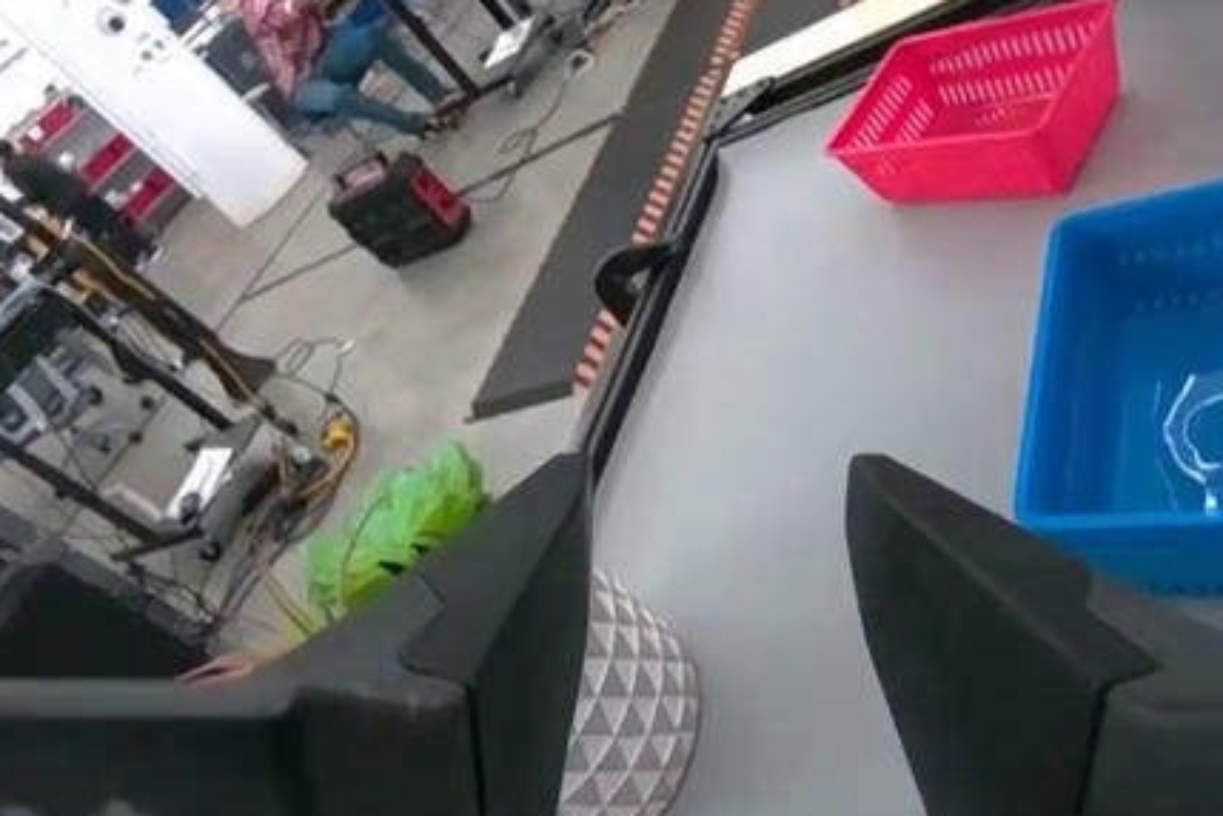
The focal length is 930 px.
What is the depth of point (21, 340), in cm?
256.6
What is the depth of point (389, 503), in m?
0.412
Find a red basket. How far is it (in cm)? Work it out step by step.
Location: (1007, 64)
Endpoints: (851, 112), (1115, 92)
Span in the image = sqrt((1115 - 851)^2 + (112 - 92)^2) = 265 px
True span ≈ 15.8 cm
Depth = focal length * true span / span in the image = 930 * 15.8 / 265 = 55.4 cm
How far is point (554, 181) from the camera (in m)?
3.263
